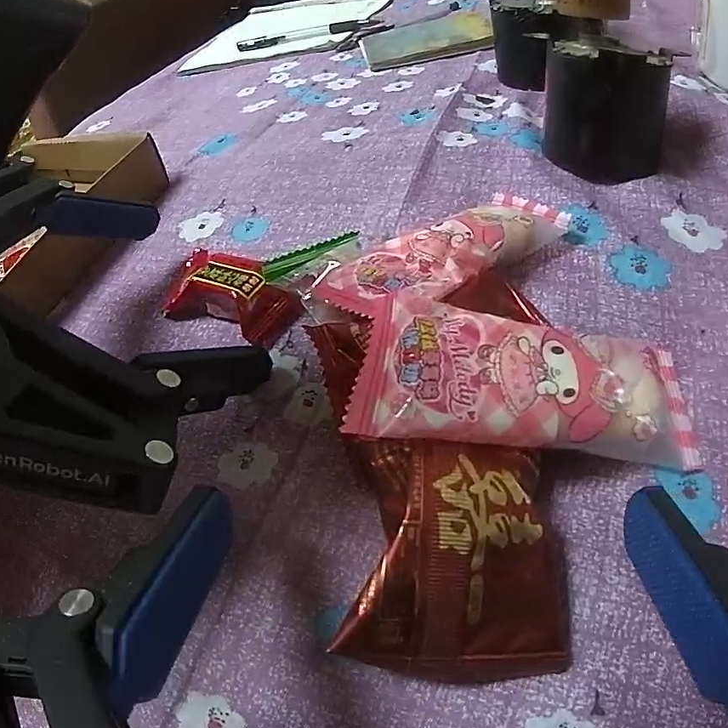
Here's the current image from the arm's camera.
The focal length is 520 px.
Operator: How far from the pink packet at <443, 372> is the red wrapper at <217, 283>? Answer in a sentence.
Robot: The 3D distance between the red wrapper at <217, 283> and the pink packet at <443, 372> comes to 107 mm.
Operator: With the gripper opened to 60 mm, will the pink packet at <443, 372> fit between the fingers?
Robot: Yes
